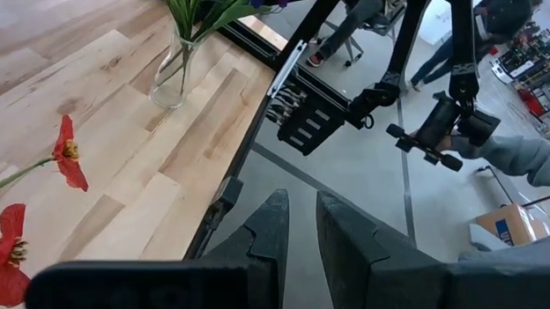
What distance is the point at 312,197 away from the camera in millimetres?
1778

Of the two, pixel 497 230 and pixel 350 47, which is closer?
pixel 497 230

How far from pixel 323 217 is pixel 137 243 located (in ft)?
1.160

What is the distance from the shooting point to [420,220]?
227.8 centimetres

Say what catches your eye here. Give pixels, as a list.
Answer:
- clear glass vase (174,75)

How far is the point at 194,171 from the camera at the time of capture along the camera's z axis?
1.542 feet

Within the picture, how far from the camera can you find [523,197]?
342.9 centimetres

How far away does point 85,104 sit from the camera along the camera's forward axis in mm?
436

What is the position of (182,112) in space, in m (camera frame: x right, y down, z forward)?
(-0.170, -0.077, 0.523)

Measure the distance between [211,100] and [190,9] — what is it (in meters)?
0.214

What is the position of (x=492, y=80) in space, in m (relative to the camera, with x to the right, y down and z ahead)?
(4.110, -1.402, 5.277)

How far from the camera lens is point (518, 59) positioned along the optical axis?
5.124 m

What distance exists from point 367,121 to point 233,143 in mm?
466

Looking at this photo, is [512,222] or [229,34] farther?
[512,222]

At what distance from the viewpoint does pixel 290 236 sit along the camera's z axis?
1.534 m

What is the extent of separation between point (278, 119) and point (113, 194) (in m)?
0.547

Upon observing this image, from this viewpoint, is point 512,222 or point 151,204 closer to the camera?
point 151,204

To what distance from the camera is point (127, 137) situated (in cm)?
44.2
